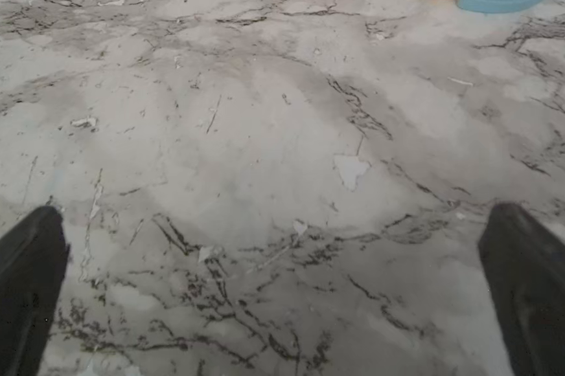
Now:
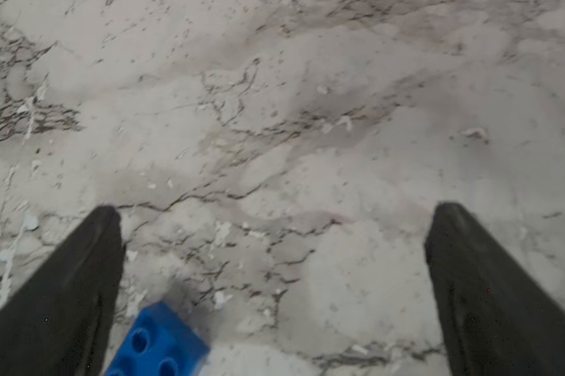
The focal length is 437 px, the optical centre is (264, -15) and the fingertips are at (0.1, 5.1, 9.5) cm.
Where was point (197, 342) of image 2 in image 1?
out of view
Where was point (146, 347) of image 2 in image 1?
out of view
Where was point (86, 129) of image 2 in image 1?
out of view
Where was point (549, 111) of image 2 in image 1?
[160, 102]
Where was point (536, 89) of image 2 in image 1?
[156, 85]
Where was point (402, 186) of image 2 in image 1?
out of view
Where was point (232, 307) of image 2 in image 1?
out of view
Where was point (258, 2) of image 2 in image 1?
out of view
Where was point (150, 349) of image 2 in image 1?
out of view
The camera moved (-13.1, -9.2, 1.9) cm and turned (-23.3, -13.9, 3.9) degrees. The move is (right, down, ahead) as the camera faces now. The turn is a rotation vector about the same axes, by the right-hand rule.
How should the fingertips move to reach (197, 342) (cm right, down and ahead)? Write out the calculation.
In image 1: out of view, so can't triangulate
Depth ≈ 19.3 cm
Right of the camera ≈ -2.9 cm
Down from the camera ≈ 14.7 cm
Offset = (right, down, depth) - fingertips = (-2.9, 14.7, 19.3) - (0.1, 5.1, 9.5) = (-3.0, 9.6, 9.8) cm
Would the fingertips close on that exact spot? no
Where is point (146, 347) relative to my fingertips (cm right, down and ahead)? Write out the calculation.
In image 1: out of view, so can't triangulate
Depth ≈ 18.1 cm
Right of the camera ≈ -4.9 cm
Down from the camera ≈ 14.0 cm
Offset = (right, down, depth) - fingertips = (-4.9, 14.0, 18.1) - (0.1, 5.1, 9.5) = (-5.0, 8.9, 8.6) cm
Would the fingertips close on that exact spot? no
